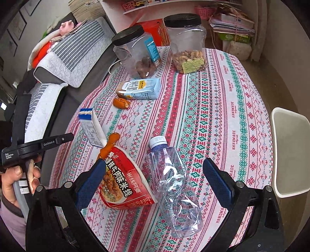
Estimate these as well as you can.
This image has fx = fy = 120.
Operator: distance from camera to the spot at (x=117, y=45)?
Options: 37 centimetres | 17 centimetres | 25 centimetres
Robot: 25 centimetres
Operator: is the spot at (x=141, y=49) closer than 40 centimetres to the camera
Options: Yes | No
Robot: Yes
Operator: So is the orange wrapper located at (x=109, y=144) further from the camera than 52 centimetres, would you say?
Options: Yes | No
Robot: No
Operator: Checking: how far is the spot at (x=199, y=51) from my camera right now?
Options: 90 centimetres | 14 centimetres | 48 centimetres | 26 centimetres
Robot: 26 centimetres
Operator: Depth comparison between the red noodle bowl located at (x=124, y=180) and the light blue milk carton located at (x=141, y=88): which is farther?
Options: the light blue milk carton | the red noodle bowl
Robot: the light blue milk carton
